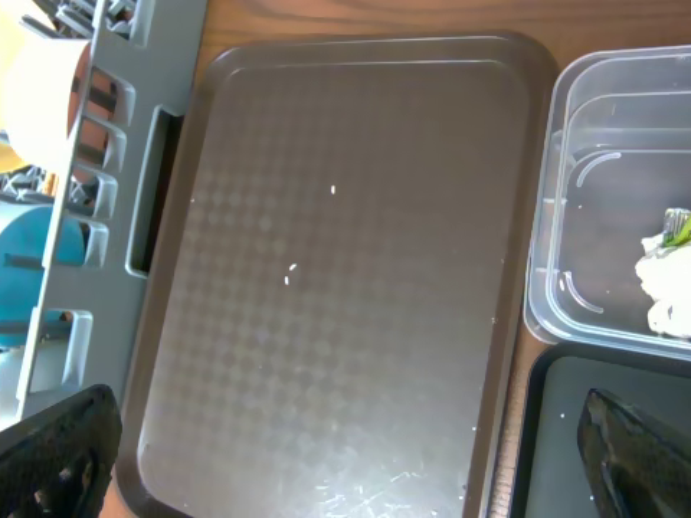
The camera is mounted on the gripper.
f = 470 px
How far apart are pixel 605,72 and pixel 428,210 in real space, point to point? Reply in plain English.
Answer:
Pixel 428,210 lies at a distance from pixel 605,72 of about 13.4 centimeters.
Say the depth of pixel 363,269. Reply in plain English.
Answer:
In this image, the depth of pixel 363,269 is roughly 34.3 centimeters.
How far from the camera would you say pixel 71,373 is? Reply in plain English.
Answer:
Pixel 71,373 is at a depth of 35.8 centimeters.
